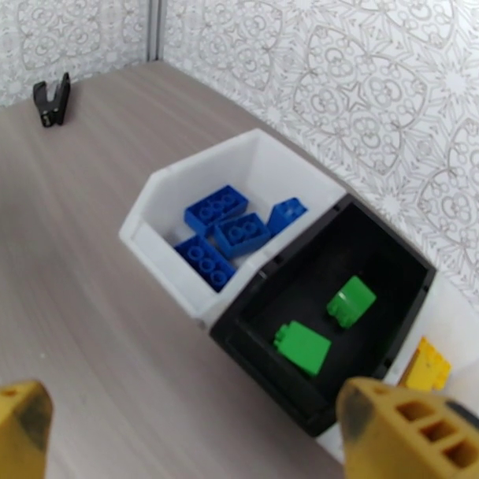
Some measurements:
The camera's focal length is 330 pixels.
Check the distance from my fingertips to the white bin at column 257, row 165. A rough figure will do.
31 cm
How far the fingers are from the yellow brick at column 426, row 364? A rough figure will do.
26 cm
How far must I push the gripper forward so the fingertips line up with the black bin at column 375, row 252? A rough figure will do.
19 cm
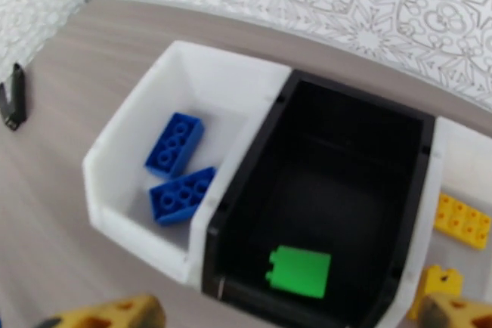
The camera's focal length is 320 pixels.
Check the distance from my fingertips to the black bin at column 349, row 98. A rough figure will do.
18 cm
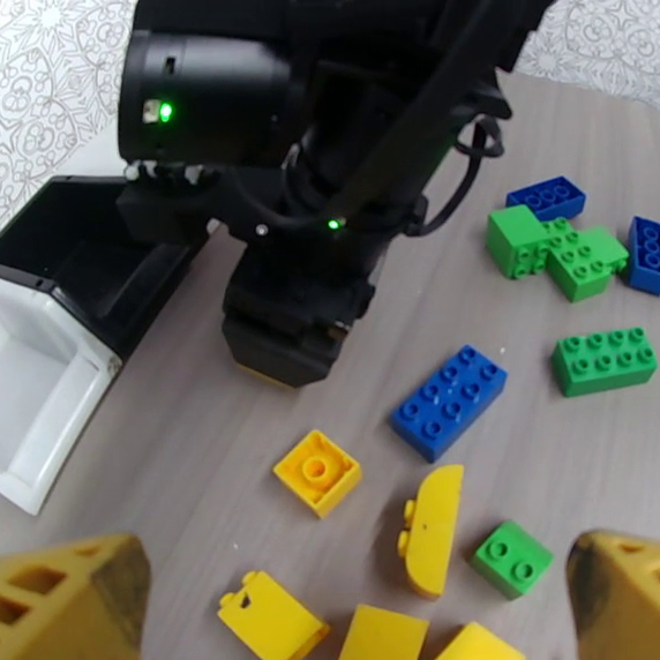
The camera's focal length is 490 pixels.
Check the distance from my fingertips to the white container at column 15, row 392. A rough figure will do.
35 cm
